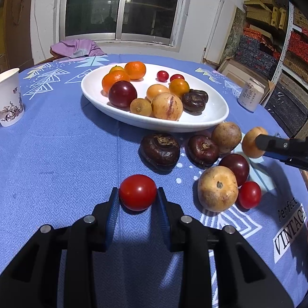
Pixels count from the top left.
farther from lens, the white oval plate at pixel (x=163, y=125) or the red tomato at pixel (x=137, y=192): the white oval plate
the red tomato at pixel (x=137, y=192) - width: 1.2 in
